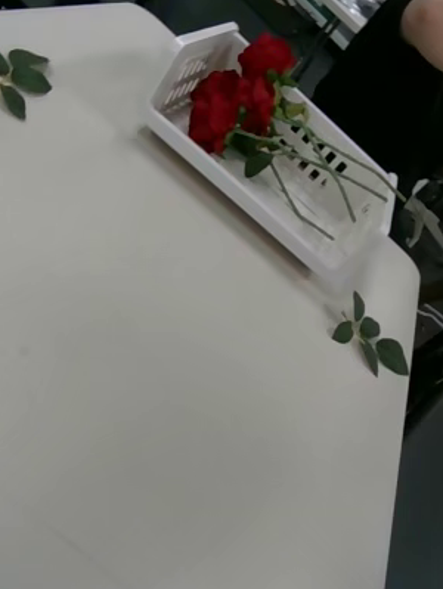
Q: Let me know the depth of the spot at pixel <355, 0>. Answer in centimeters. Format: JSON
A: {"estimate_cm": 287.2}
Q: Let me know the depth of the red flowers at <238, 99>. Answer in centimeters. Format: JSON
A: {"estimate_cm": 85.1}
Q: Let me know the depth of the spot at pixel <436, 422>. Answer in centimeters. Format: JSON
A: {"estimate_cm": 235.2}
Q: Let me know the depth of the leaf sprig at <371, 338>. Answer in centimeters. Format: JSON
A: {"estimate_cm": 79.9}
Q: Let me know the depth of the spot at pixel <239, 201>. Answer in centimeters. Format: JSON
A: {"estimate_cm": 77.0}
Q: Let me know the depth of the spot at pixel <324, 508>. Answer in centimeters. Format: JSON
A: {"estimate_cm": 53.5}
